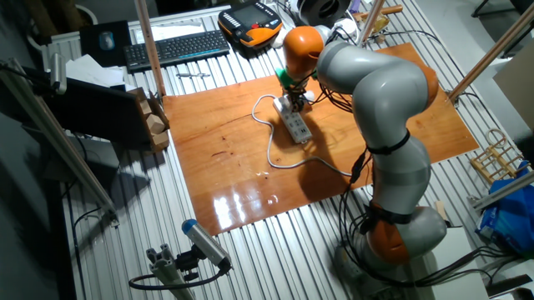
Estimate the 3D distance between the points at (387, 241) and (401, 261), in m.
0.07
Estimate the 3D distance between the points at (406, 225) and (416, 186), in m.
0.10
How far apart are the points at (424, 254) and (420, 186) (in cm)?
18.4
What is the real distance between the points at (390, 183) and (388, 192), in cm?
2.4
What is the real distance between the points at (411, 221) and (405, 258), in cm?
9.9
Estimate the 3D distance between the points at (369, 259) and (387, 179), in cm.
23.0
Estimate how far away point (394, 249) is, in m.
0.95
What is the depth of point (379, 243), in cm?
96.0
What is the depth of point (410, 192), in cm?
91.9
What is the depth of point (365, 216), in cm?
101.4
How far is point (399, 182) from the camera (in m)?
0.92
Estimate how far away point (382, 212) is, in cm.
95.2
